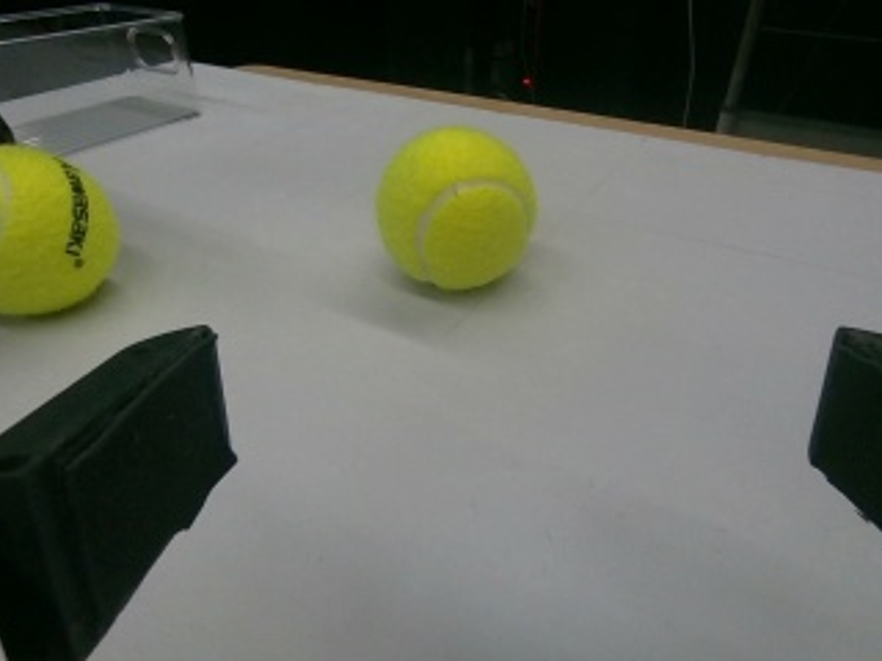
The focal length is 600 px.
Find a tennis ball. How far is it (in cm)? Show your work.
Position in the image: (15, 227)
Opposite edges: (15, 147), (15, 312)
Size in the image = 312 - 147 = 165 px
Real size ≈ 6.2 cm
Depth = focal length × real size / size in the image = 600 × 6.2 / 165 = 22.5 cm
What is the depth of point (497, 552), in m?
0.160
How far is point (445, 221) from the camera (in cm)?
22.4
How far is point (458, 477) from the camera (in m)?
0.180
